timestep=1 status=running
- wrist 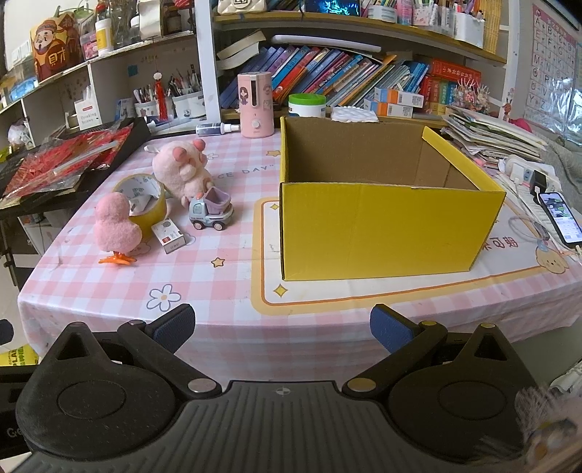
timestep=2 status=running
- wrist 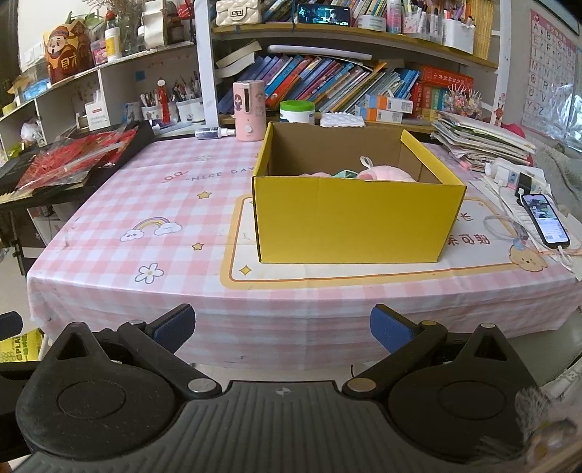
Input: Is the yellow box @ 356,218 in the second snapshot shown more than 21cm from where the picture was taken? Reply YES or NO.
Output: YES
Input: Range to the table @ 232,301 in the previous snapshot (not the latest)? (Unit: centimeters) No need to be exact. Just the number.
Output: 28
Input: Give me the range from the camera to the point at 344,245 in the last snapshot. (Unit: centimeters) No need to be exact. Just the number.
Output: 32
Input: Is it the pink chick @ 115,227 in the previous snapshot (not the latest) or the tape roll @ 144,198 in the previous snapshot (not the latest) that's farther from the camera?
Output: tape roll
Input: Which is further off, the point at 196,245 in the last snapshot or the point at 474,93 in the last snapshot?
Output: point at 474,93 in the last snapshot
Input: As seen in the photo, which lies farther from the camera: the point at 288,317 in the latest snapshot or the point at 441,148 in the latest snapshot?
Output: point at 441,148 in the latest snapshot
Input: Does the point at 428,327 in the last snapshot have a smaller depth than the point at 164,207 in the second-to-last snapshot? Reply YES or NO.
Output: YES
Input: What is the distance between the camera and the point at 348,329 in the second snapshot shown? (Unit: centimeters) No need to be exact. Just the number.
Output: 32
